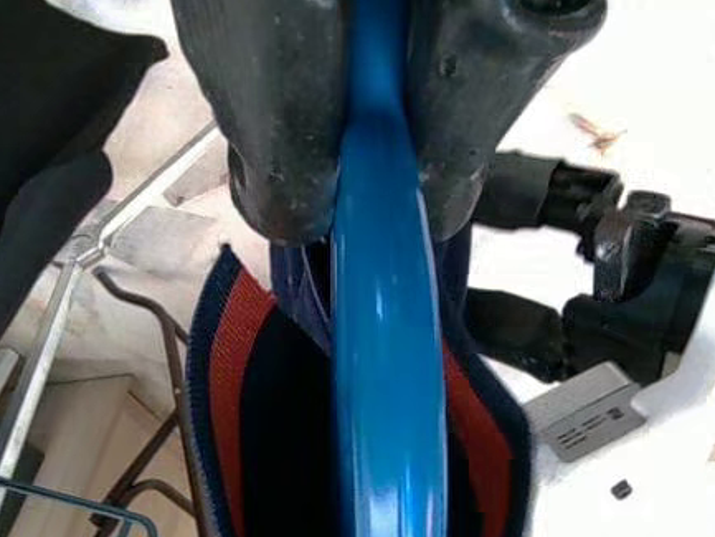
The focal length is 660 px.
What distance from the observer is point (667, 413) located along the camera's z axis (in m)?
0.173

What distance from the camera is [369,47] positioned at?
6.8cm

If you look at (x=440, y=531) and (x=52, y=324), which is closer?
(x=440, y=531)

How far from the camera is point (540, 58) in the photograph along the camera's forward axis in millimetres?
63

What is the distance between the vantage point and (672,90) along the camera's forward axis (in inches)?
37.63

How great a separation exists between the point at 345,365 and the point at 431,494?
16 millimetres

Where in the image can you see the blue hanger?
[387, 331]

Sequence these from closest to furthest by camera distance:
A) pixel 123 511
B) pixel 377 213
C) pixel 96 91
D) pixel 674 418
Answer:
1. pixel 377 213
2. pixel 674 418
3. pixel 123 511
4. pixel 96 91

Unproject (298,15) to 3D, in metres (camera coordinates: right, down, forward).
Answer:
(-0.005, -0.023, 0.059)

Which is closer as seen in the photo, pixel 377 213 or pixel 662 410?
pixel 377 213

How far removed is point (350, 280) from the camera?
0.224 ft

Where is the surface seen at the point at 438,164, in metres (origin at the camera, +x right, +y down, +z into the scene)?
(0.009, -0.012, 0.075)

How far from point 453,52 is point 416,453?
0.041m

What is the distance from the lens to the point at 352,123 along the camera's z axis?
69mm

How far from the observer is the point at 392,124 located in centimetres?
6.8

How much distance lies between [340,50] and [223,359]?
4.6 cm

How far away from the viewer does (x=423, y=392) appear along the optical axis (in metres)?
0.069
